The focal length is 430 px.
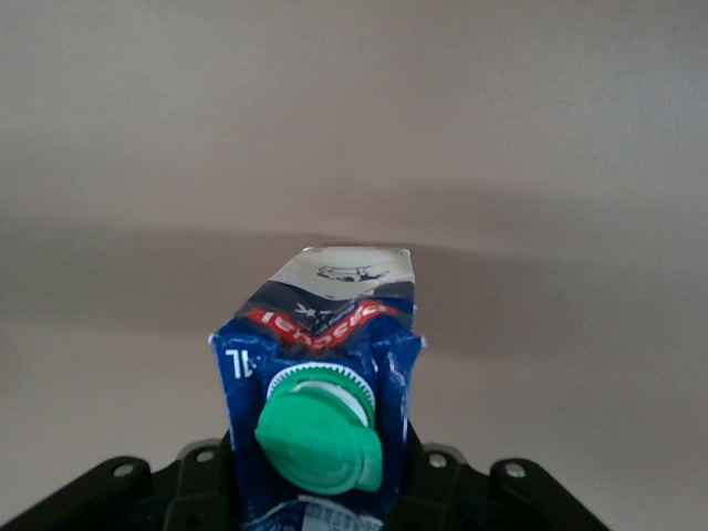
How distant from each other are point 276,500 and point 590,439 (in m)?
0.40

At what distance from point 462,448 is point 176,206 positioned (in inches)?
13.50

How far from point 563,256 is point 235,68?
294 millimetres

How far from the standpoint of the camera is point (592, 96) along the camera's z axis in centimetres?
31.3

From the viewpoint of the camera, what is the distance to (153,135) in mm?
313

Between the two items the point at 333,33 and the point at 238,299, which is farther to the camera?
the point at 238,299

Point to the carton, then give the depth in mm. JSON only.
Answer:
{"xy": [333, 332], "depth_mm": 138}

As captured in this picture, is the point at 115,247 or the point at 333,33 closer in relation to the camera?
the point at 333,33

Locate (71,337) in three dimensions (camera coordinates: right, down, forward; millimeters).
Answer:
(-246, 61, 366)

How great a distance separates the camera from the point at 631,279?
1.191 ft

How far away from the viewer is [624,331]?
0.38 metres

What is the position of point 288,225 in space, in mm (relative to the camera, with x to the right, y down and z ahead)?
(-54, -33, 339)

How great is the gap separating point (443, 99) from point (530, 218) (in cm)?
11.8

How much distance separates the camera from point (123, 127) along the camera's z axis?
0.31 meters

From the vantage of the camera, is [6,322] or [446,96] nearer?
[446,96]

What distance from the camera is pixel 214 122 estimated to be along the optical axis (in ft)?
1.02

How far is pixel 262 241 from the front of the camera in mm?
343

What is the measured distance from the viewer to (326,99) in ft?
1.01
